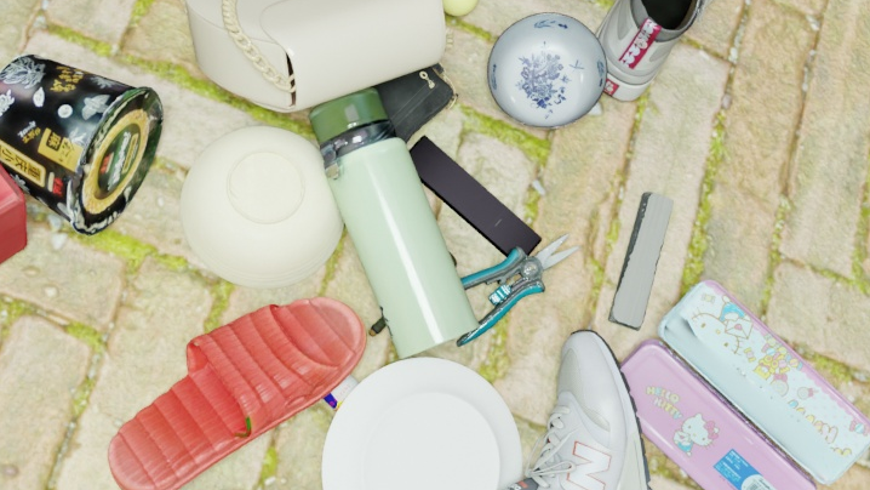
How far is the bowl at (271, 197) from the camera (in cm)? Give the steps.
Edges: (180, 217), (341, 218)
Actual size across the line of sight ≈ 14.3 cm
Apparent size = sqrt((341 - 180)^2 + (218 - 217)^2) = 161 px
Focal length ≈ 1110 px
Distance = focal length * actual size / apparent size = 1110 * 14.3 / 161 = 98.6 cm
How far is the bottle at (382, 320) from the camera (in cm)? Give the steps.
Edges: (369, 334), (456, 257)
Actual size across the line of sight ≈ 10.6 cm
Apparent size = sqrt((456 - 369)^2 + (334 - 257)^2) = 116 px
Distance = focal length * actual size / apparent size = 1110 * 10.6 / 116 = 101.4 cm
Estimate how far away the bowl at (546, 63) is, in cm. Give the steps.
Edges: (487, 69), (606, 69)
Actual size across the line of sight ≈ 11.4 cm
Apparent size = 606 - 487 = 119 px
Distance = focal length * actual size / apparent size = 1110 * 11.4 / 119 = 106.3 cm
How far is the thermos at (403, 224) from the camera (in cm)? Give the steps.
Edges: (341, 97), (439, 345)
Actual size across the line of sight ≈ 23.0 cm
Apparent size = sqrt((439 - 341)^2 + (345 - 97)^2) = 267 px
Distance = focal length * actual size / apparent size = 1110 * 23.0 / 267 = 95.6 cm
